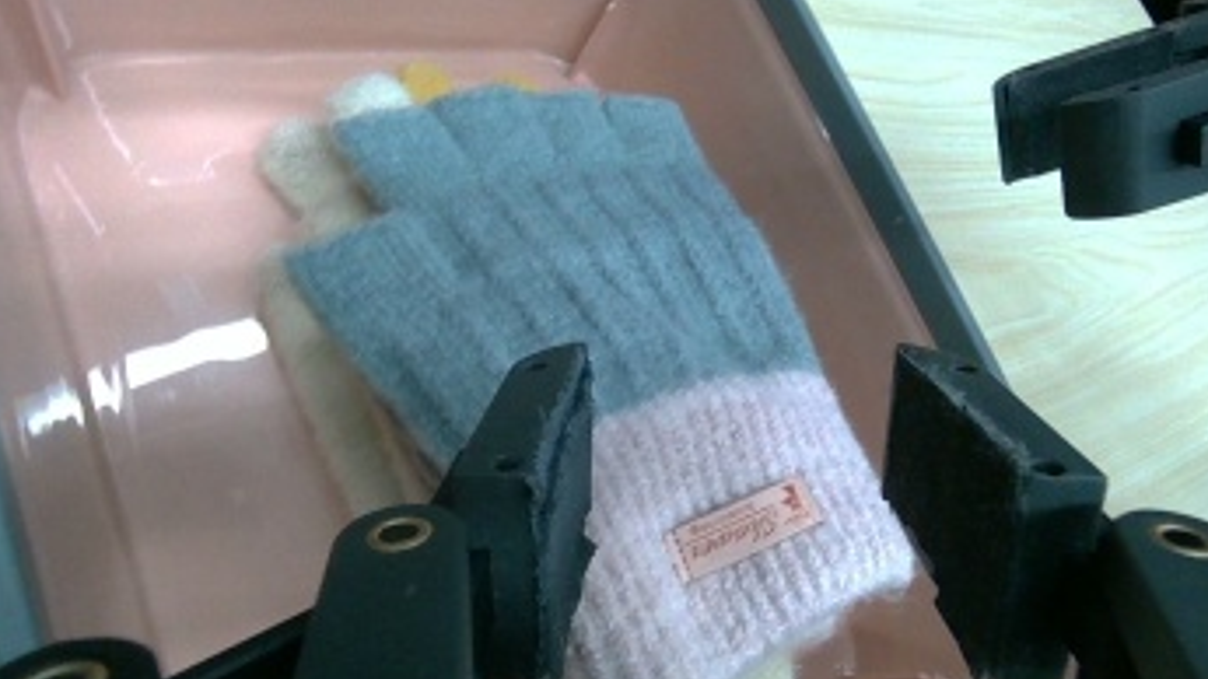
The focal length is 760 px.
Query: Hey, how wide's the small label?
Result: 0.4 inches
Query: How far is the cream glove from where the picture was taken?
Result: 7.2 inches
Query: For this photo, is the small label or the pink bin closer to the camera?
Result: the small label
